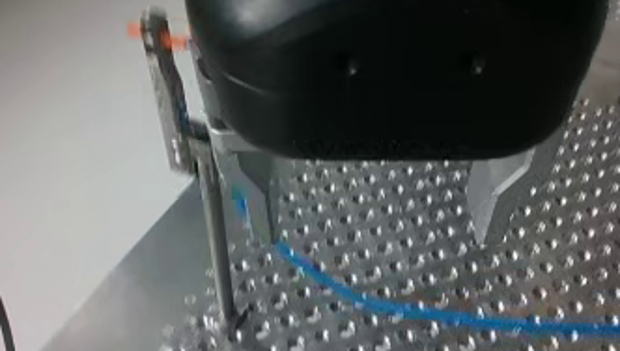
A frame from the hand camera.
### Pixel column 187, row 288 or pixel column 523, row 211: which one is nearer the camera?
The nearer one is pixel column 187, row 288.

### Pixel column 180, row 303 or pixel column 439, row 178: which one is nearer the camera?
The nearer one is pixel column 180, row 303.

### Pixel column 331, row 215 or pixel column 294, row 307: which one is nearer the camera?
The nearer one is pixel column 294, row 307.

### Could you estimate how far pixel column 617, row 86 is from the camera? Roughly is fine.
It's about 46 centimetres away.

